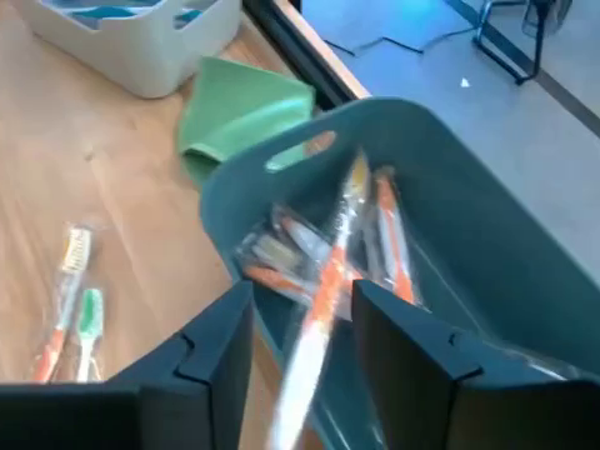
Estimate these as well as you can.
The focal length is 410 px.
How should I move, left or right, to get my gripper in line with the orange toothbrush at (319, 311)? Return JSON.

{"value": "right"}

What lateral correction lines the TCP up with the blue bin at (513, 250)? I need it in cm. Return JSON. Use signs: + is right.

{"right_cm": 11.7}

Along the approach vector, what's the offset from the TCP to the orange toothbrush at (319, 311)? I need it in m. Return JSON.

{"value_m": 0.077}

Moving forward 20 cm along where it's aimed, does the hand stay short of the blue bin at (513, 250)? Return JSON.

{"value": false}

